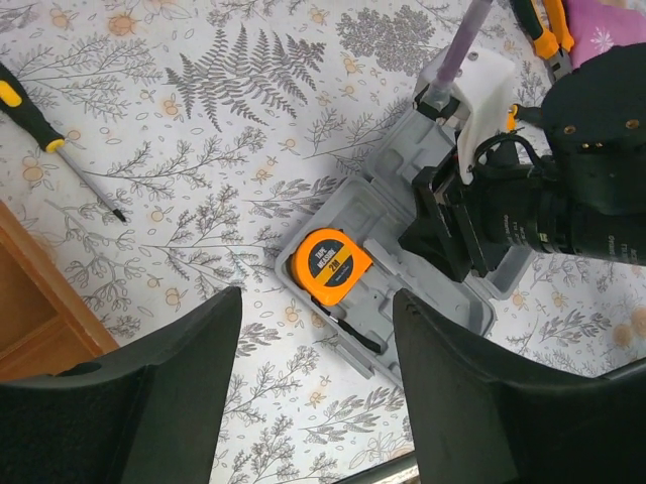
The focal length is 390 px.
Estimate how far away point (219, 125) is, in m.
0.345
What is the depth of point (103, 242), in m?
0.304
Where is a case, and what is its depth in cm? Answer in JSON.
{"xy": [370, 207], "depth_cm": 36.4}
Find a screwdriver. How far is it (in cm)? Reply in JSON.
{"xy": [16, 103], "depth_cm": 27.9}
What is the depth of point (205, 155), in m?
0.338
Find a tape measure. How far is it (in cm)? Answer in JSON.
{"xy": [328, 262], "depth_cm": 33.0}
